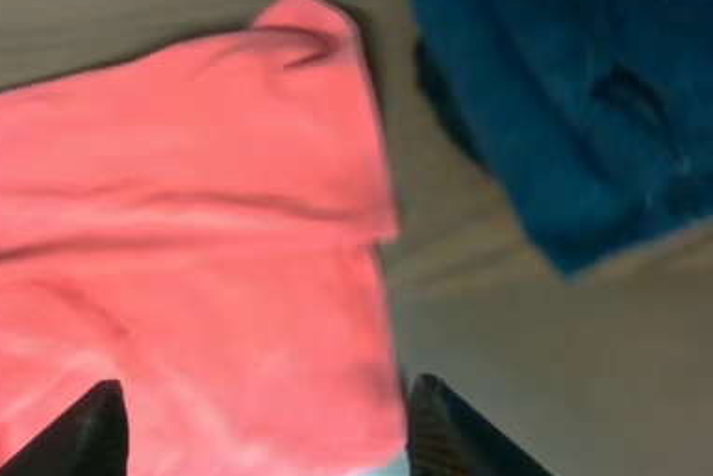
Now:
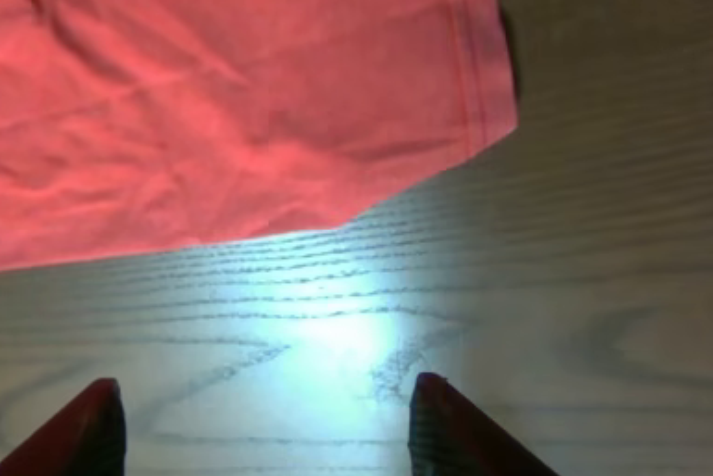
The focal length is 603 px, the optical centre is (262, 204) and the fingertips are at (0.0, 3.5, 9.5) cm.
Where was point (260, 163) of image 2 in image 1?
[243, 452]
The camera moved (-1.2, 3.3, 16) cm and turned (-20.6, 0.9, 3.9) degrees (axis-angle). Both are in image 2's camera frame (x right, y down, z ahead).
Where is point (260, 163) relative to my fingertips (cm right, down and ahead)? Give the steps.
Match in image 1: (243, 452)
Lens distortion: small
With the camera's turn undone = (243, 452) rotated by (20.6, -0.9, -3.9) degrees = (244, 224)
Shift in y = 224 − 163 = 61 px
Pixels from centre = 224 − 204 = 20 px
Depth = (focal length × move down − pixels from centre × move ahead) / shift = (603 × 3.3 − 20 × 16) / 61 = (1989.9 − 320) / 61 = 1669.9 / 61 = 27.4 cm
Right of the camera = (x − centre x) × depth / focal length = (260 − 262) × 27.4 / 603 = -0.1 cm
Down from the camera = (y − centre y) × depth / focal length = (163 − 204) × 27.4 / 603 = -1.9 cm
From the fingertips = (right, down, depth) − fingertips = (-0.1, -1.9, 27.4) − (0.0, 3.5, 9.5) = (-0.1, -5.4, 17.9) cm
Is that point where the fingertips would close? no
